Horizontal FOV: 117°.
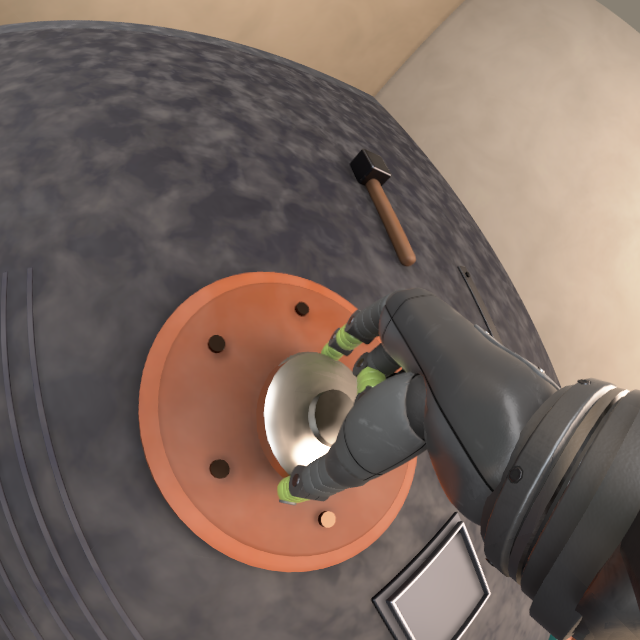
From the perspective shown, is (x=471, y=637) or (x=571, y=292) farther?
(x=571, y=292)

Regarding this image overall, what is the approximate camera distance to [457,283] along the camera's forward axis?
50.5 centimetres

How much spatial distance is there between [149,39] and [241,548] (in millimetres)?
805

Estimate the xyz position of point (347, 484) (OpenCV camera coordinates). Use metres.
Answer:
(0.011, 0.066, 0.114)

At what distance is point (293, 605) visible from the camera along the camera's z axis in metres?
0.155

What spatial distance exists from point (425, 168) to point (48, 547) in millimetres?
966

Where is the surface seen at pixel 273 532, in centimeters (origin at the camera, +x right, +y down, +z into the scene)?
(-2.9, 13.3, 16.4)

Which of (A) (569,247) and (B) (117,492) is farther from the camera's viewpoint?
(A) (569,247)

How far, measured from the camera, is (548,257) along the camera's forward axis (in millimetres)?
1507

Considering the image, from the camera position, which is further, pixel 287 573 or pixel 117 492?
pixel 287 573

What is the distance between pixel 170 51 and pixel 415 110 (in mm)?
2143

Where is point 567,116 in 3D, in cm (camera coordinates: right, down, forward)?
(147.6, -121.4, 117.3)

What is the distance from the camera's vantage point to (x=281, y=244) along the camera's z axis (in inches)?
12.21

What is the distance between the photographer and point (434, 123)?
186.7 cm

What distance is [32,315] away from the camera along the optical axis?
0.489 feet

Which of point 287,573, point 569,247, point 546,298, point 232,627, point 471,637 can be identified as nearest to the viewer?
point 232,627

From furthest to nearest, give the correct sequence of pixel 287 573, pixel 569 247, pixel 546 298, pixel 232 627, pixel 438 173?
1. pixel 546 298
2. pixel 569 247
3. pixel 438 173
4. pixel 287 573
5. pixel 232 627

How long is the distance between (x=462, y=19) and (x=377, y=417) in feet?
9.260

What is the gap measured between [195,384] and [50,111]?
0.371 meters

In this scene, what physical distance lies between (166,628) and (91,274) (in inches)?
9.76

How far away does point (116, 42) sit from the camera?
1.085 ft

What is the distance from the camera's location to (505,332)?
1.791 ft

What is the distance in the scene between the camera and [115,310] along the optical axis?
7.47 inches
